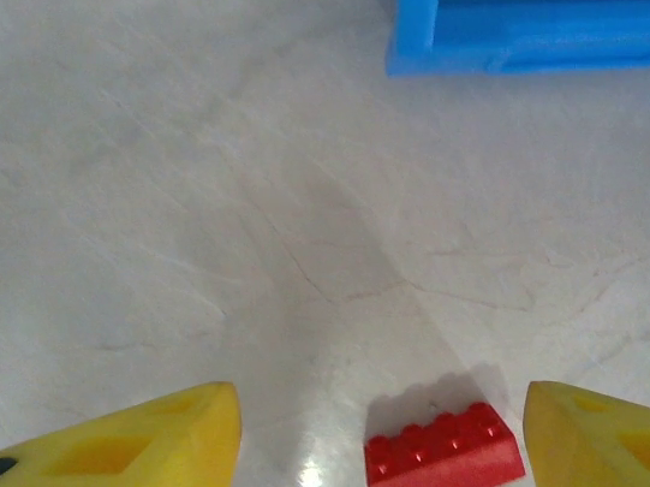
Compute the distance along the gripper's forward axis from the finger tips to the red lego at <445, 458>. approximately 2.5 in
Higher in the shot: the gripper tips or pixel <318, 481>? the gripper tips
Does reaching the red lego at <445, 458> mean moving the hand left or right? right
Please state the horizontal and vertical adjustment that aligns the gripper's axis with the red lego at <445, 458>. 1.1 in right, 3.8 in down
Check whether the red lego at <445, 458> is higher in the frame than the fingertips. no
